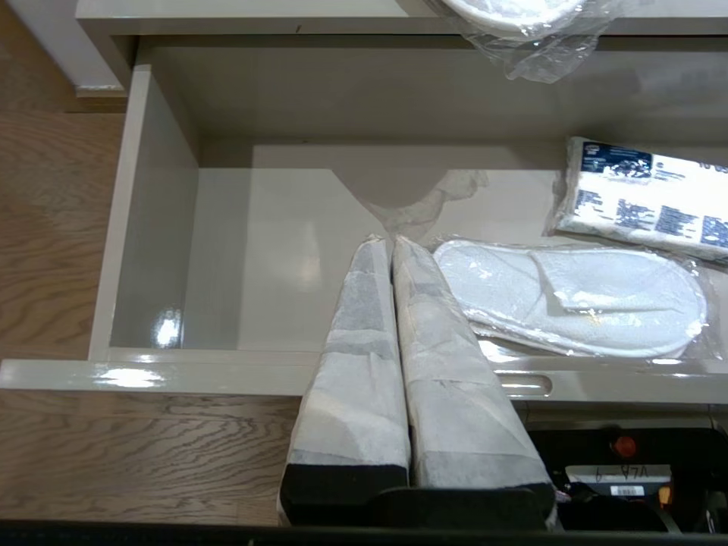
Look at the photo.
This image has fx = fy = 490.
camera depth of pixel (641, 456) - 62 centimeters
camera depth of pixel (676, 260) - 53 centimeters
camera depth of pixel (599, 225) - 52 centimeters
